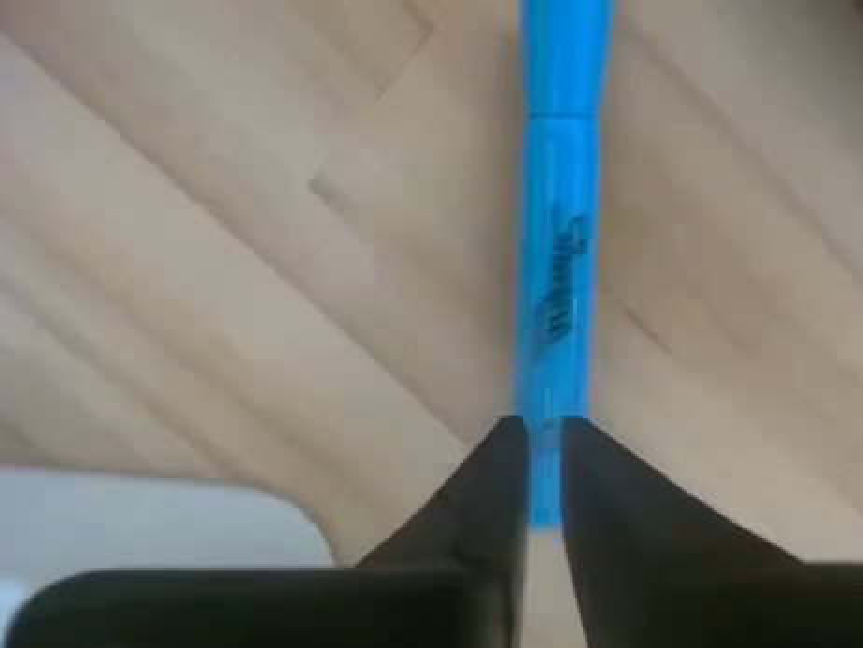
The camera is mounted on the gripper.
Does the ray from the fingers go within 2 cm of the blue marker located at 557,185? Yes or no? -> no
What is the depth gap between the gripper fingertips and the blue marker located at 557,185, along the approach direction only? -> approximately 3.0 cm
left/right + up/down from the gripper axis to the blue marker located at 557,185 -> right: 0.4 cm, up: 4.2 cm
